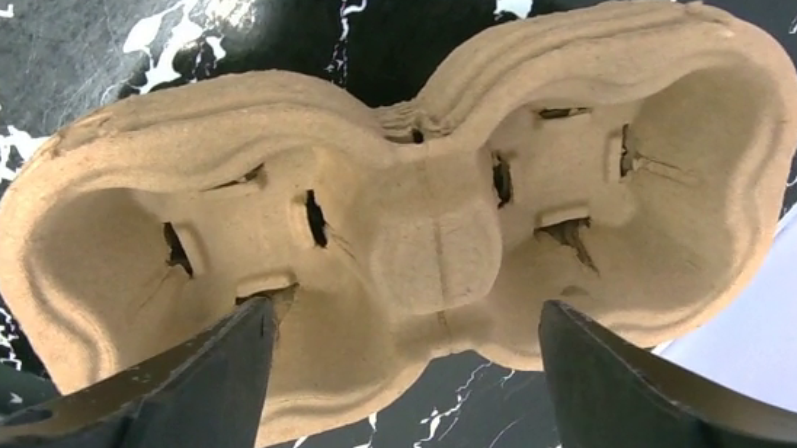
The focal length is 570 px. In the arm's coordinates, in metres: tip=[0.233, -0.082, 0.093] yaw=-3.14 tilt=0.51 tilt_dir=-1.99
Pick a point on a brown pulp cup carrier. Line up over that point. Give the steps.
Brown pulp cup carrier: at (591, 157)
Spot straight below the gripper: (400, 302)
Gap right in the image ≈ 0.072 m
Gap up in the image ≈ 0.026 m
Image right, in the arm's axes = (cos(yaw), sin(yaw)) = (cos(-3.14), sin(-3.14)) = (-1.000, -0.002)
Image up, in the arm's axes = (-sin(yaw), cos(yaw)) = (0.002, -1.000)
Move = gap right × image right + gap up × image up = 0.072 × (-1.000, -0.002) + 0.026 × (0.002, -1.000) = (-0.072, -0.026) m
Goal = tip + move = (0.233, -0.082) + (-0.072, -0.026) = (0.161, -0.108) m
Distance to move = √((-0.072)² + (-0.026)²) = 0.077 m
Lined up before moving (within 0.02 m)? 0.077 ≥ 0.02, so no
